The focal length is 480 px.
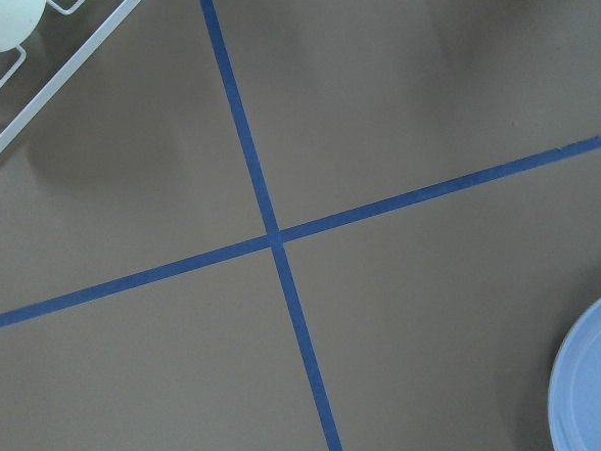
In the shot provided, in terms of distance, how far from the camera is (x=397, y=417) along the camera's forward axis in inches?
14.38

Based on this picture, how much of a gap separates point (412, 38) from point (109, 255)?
29.2cm

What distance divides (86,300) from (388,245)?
0.778 feet

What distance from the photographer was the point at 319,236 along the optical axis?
1.214 feet

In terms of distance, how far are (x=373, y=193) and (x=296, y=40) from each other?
0.135 m

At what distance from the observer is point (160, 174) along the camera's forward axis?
37.3 centimetres

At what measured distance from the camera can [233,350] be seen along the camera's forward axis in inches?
14.48

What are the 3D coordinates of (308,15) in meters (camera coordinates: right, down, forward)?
(0.006, -0.166, 0.375)

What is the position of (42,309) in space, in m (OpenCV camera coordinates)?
(-0.198, 0.064, 0.369)

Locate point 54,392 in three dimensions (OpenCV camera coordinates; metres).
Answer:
(-0.188, 0.128, 0.368)

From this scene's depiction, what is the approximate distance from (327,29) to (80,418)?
0.358 m

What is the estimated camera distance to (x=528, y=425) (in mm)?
365

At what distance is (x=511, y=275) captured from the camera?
1.208ft

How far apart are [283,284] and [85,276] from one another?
153 millimetres

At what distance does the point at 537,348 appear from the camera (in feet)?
1.202

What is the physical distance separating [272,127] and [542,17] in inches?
9.18

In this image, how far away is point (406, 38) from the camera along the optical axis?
374 millimetres

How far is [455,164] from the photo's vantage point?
371 millimetres
